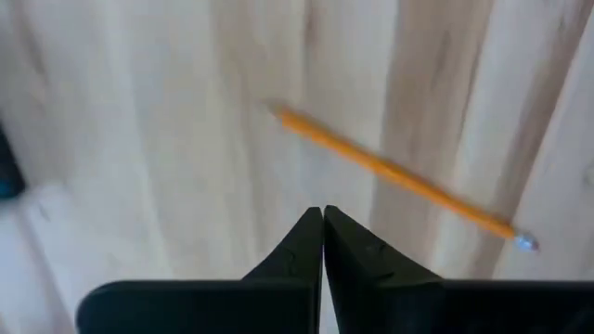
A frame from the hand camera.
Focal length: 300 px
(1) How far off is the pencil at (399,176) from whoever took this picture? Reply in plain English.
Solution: 16.9 cm or so.
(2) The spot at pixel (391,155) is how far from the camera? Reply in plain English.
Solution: That's 16.5 cm.
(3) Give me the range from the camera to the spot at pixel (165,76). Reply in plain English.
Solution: The spot at pixel (165,76) sits about 15.4 cm away.
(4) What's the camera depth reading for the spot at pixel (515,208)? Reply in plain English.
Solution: Maybe 17.4 cm.
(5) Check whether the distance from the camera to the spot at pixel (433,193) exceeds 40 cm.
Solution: No
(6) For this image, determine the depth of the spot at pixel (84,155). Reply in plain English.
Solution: 17.4 cm.
